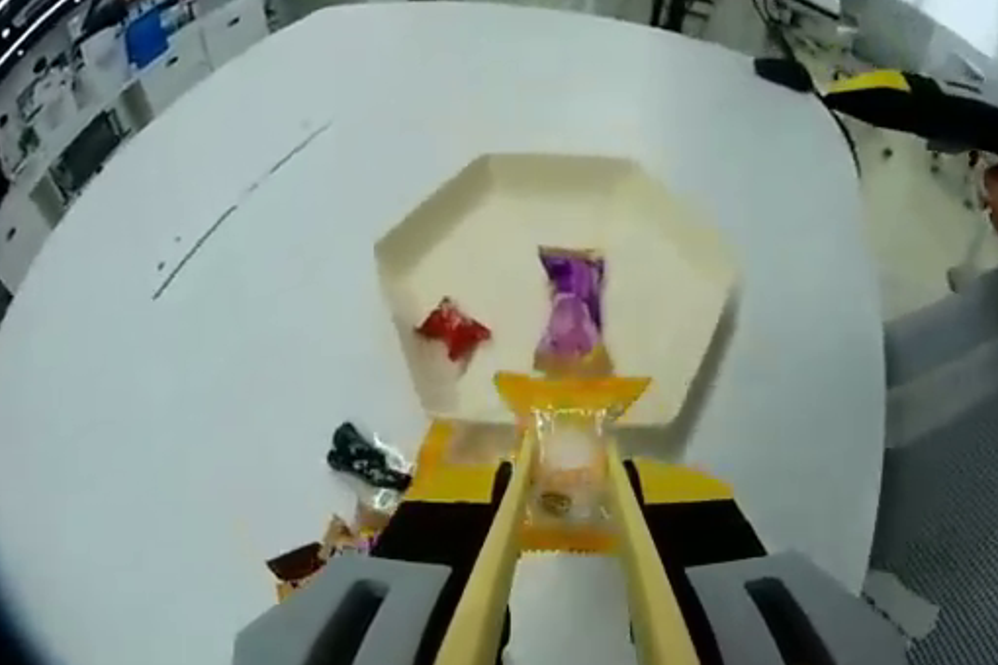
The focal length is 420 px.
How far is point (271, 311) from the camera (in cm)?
24.4
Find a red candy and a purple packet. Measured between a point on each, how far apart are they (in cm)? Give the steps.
Red candy: at (449, 325), depth ≈ 22.0 cm
Purple packet: at (572, 345), depth ≈ 21.4 cm
Difference across the image ≈ 6.8 cm
Depth difference = 22.0 - 21.4 = 0.6 cm
Distance = sqrt(difference across the image^2 + depth difference^2) = sqrt(6.8^2 + 0.6^2) = 6.8 cm
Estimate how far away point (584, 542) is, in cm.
12.0
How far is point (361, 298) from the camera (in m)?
0.255
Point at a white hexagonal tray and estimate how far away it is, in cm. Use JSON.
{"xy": [466, 247], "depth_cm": 27.5}
